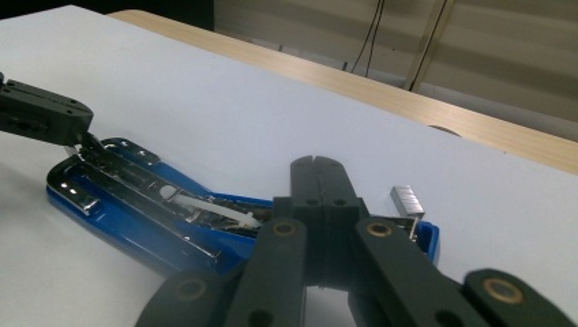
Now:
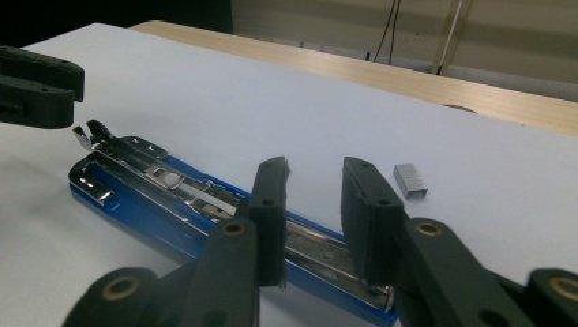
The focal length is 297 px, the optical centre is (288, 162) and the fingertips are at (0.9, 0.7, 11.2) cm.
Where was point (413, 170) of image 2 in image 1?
[410, 192]
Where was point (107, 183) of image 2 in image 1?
[92, 190]
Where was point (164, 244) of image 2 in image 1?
[156, 260]
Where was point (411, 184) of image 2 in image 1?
[409, 206]
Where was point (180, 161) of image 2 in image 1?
[174, 169]
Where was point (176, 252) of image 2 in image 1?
[169, 269]
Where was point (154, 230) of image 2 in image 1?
[146, 245]
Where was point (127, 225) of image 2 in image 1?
[114, 238]
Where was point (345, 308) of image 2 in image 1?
out of view
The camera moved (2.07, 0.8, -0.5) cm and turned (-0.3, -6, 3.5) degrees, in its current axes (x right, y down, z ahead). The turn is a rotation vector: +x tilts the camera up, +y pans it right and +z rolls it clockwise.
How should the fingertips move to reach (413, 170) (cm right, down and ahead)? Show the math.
Match in image 1: (410, 192)
Lens distortion: small
With the camera's turn undone = (410, 192) rotated by (0.3, 6, -3.5) degrees = (450, 183)
Parallax in x = 450 - 413 = 37 px
Pixels from centre = 450 - 288 = 162 px
Depth = (focal length * move right - pixels from centre * move ahead) / parallax = (297 * 2.07 - 162 * (-0.5)) / 37 = (614.79 - (-81)) / 37 = 695.79 / 37 = 18.8 cm
Right of the camera = (x - centre x) * depth / focal length = (413 - 288) * 18.8 / 297 = 7.9 cm
Down from the camera = (y - centre y) * depth / focal length = (170 - 162) * 18.8 / 297 = 0.5 cm
Offset = (right, down, depth) - fingertips = (7.9, 0.5, 18.8) - (0.9, 0.7, 11.2) = (7.0, -0.2, 7.6) cm
If I closed now, would that point be between the fingertips? no
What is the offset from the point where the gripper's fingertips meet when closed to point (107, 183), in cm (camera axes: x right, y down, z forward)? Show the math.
Match in image 1: (92, 190)
Lens distortion: small
With the camera's turn undone = (92, 190) rotated by (0.3, 6, -3.5) degrees = (136, 197)
Parallax in x = 136 - 107 = 29 px
Pixels from centre = 136 - 288 = -152 px
Depth = (focal length * move right - pixels from centre * move ahead) / parallax = (297 * 2.07 - (-152) * (-0.5)) / 29 = (614.79 - 76) / 29 = 538.79 / 29 = 18.6 cm
Right of the camera ~ -11.5 cm
Down from the camera ~ 1.3 cm
Offset = (right, down, depth) - fingertips = (-11.5, 1.3, 18.6) - (0.9, 0.7, 11.2) = (-12.4, 0.6, 7.4) cm
If I closed now, would that point be between the fingertips? no
